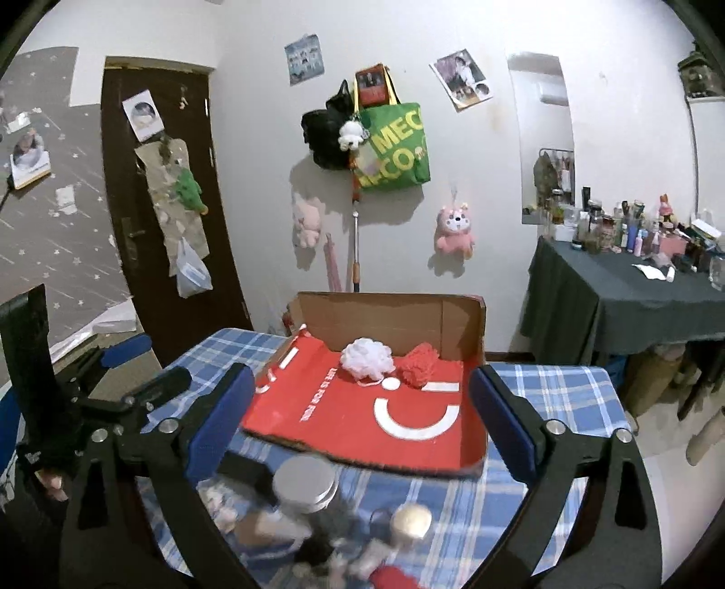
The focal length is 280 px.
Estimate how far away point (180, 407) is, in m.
0.43
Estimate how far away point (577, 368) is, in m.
0.40
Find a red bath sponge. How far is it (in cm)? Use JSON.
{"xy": [416, 367], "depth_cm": 44.7}
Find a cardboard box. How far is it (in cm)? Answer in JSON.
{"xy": [451, 321], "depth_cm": 47.3}
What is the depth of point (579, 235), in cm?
93.2
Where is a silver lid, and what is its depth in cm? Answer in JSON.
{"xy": [306, 481], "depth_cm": 19.7}
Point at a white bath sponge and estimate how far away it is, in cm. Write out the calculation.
Position in the image: (366, 356)
Endpoints: (340, 358), (393, 360)
Size in the image = sqrt((393 - 340)^2 + (360 - 358)^2) = 53 px
Real size: about 9.0 cm
Depth = focal length * real size / size in the image = 280 * 9.0 / 53 = 47.5 cm
